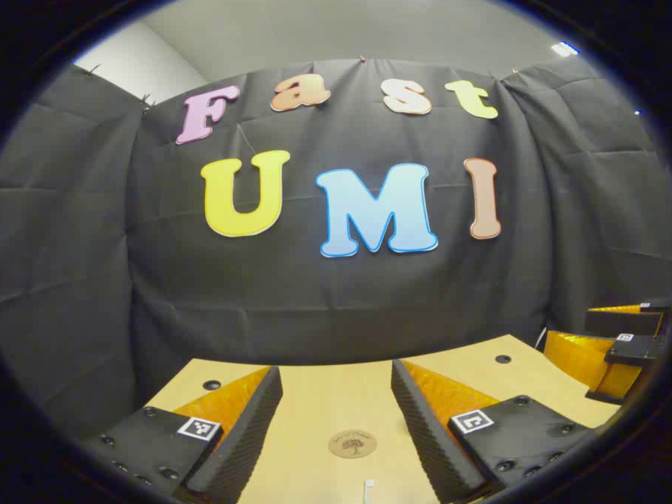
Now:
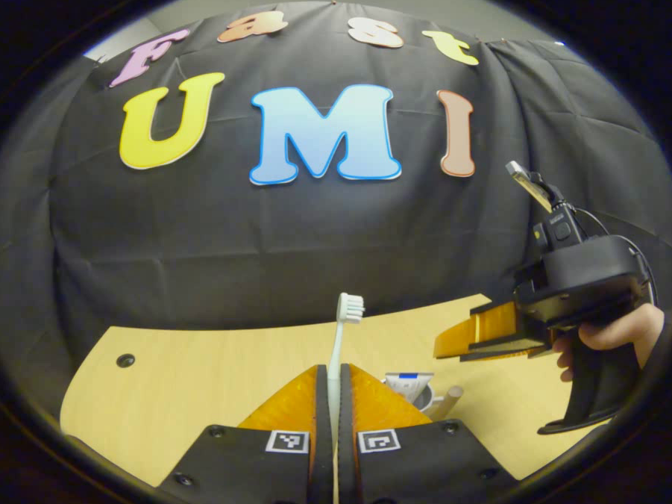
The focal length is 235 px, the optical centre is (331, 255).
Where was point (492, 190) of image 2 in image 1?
[517, 242]
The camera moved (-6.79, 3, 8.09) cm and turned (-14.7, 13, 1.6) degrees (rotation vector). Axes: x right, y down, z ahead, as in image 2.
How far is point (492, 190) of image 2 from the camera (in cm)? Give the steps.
Same point in image 1: (517, 242)
Lens distortion: too large to triangulate
Estimated depth ≈ 68.1 cm
